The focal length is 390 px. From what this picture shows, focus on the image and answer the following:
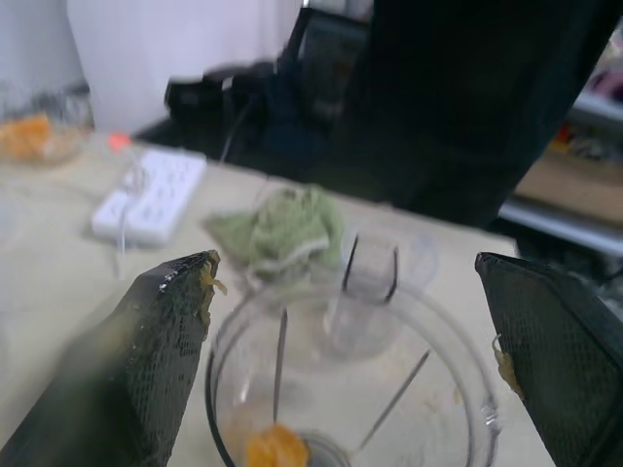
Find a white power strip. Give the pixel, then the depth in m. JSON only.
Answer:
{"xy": [152, 196], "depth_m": 0.488}

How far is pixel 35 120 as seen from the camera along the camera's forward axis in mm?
560

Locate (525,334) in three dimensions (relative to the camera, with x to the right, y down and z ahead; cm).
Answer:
(4.4, 2.0, 7.9)

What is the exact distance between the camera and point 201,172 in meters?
0.562

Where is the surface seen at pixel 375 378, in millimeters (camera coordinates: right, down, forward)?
(61, 140, 374)

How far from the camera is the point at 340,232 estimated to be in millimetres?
466

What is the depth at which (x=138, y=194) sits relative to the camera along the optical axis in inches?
19.10

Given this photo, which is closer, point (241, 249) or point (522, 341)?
point (522, 341)

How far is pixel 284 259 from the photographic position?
0.425 metres

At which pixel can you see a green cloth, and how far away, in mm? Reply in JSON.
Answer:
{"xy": [283, 229], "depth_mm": 447}

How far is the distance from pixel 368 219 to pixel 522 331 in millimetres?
511

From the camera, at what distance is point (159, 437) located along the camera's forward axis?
0.220ft

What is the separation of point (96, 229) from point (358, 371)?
0.332 meters

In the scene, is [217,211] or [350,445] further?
[217,211]

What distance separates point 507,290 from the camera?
0.086 metres

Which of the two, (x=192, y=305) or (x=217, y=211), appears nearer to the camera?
(x=192, y=305)

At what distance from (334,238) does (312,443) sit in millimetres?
224

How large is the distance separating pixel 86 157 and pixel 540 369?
2.080ft

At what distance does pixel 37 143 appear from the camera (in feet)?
1.717
